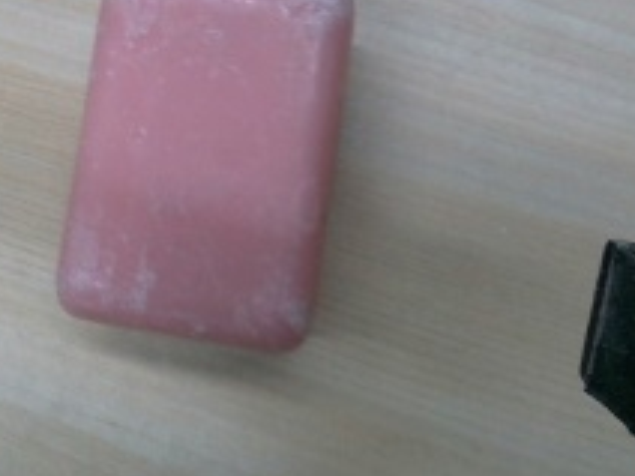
Point to the soap. Not visible? Then just say "null".
Answer:
(x=208, y=154)
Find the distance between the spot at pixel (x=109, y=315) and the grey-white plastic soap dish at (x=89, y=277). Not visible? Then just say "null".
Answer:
null
